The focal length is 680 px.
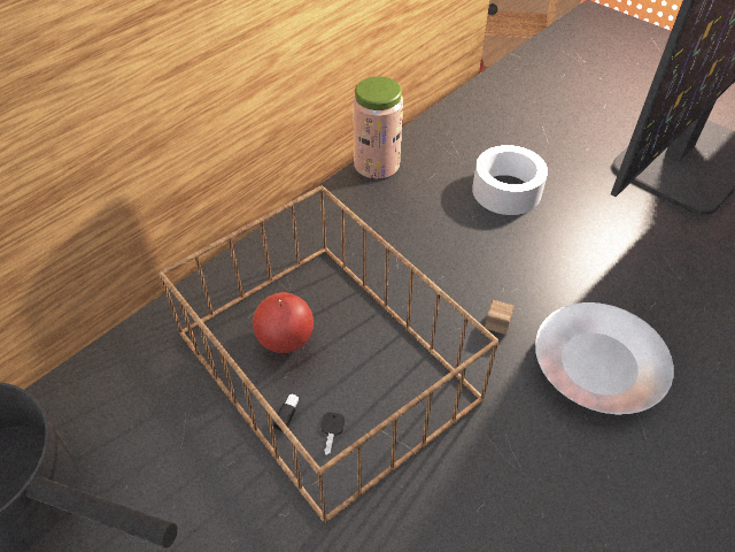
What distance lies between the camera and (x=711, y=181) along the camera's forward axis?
3.522ft

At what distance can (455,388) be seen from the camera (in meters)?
0.841

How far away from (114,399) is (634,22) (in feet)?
4.034

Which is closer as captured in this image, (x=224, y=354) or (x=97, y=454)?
(x=224, y=354)

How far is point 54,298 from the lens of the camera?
1124 millimetres

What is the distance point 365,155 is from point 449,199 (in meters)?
0.147

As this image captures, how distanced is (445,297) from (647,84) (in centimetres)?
74.6

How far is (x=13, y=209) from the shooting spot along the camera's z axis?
97.7 cm

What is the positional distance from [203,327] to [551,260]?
0.509m

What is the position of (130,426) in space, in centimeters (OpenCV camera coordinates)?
(-28.5, 18.0, 80.3)

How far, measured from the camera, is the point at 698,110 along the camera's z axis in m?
0.964

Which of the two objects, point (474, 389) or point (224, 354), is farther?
point (474, 389)

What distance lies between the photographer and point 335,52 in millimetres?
1333

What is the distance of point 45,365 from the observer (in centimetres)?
118.9

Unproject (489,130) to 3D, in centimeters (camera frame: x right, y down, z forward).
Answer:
(21.0, -24.9, 117.2)

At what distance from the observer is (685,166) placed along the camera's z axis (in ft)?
3.598

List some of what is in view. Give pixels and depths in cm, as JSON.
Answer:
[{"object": "monitor", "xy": [688, 89], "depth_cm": 85.5}, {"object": "plate", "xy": [604, 358], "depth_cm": 86.6}]

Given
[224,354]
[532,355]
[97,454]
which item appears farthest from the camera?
[532,355]
